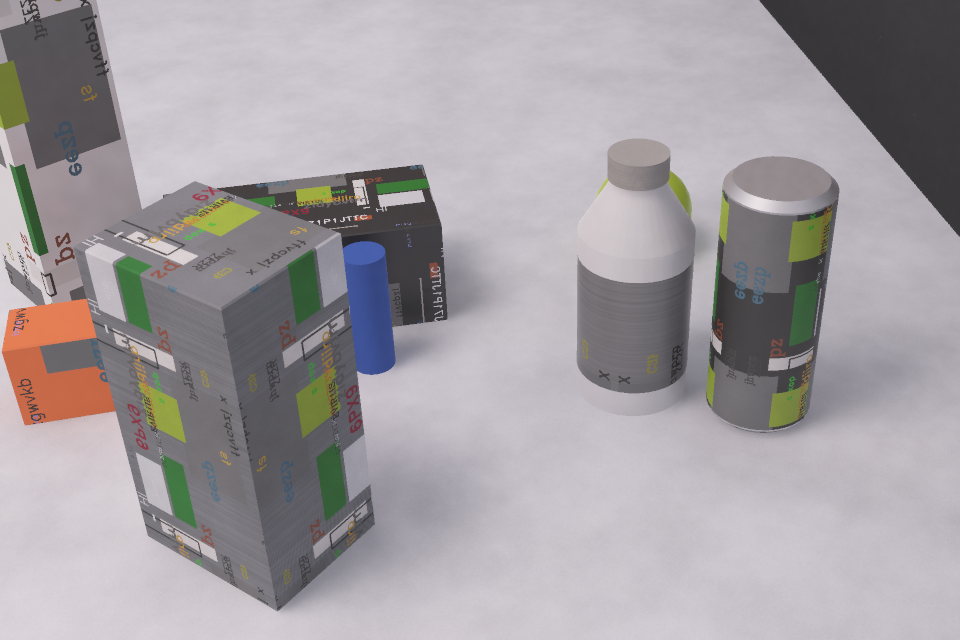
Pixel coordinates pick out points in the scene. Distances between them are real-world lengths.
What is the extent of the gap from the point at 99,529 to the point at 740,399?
0.32 m

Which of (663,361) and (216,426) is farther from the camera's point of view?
(663,361)

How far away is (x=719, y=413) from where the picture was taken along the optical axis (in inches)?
25.07

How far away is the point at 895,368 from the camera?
674 millimetres

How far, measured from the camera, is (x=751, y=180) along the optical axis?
576 millimetres

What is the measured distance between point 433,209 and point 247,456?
0.822ft

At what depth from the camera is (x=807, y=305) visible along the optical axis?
0.59 metres

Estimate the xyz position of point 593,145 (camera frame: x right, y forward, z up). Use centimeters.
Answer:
(8.3, 91.2, 12.8)

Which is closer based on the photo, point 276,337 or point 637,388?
point 276,337

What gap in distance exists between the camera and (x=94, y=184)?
28.33 inches

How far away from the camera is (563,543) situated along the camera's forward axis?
1.882ft

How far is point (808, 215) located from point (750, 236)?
0.091 feet

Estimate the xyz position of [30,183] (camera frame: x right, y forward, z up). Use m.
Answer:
(-0.251, 0.692, 0.076)

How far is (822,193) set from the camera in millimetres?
563

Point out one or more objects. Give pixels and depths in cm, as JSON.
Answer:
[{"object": "can", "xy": [769, 291], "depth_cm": 58.1}, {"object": "box", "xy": [234, 385], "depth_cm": 47.5}]

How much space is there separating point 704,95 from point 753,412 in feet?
1.38

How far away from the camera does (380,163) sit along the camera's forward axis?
2.957ft

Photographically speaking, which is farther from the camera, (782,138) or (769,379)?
(782,138)
